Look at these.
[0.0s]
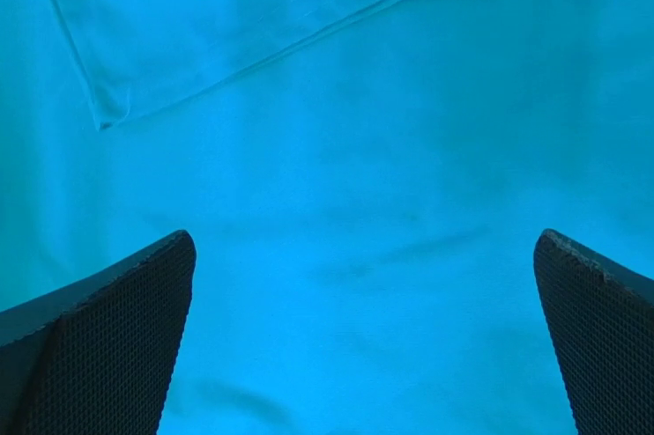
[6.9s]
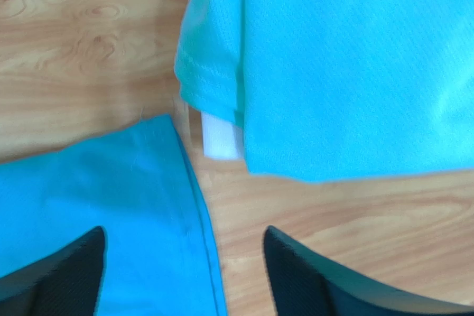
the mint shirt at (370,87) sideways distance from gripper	Right: 8 centimetres.
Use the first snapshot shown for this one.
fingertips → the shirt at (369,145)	12 centimetres.
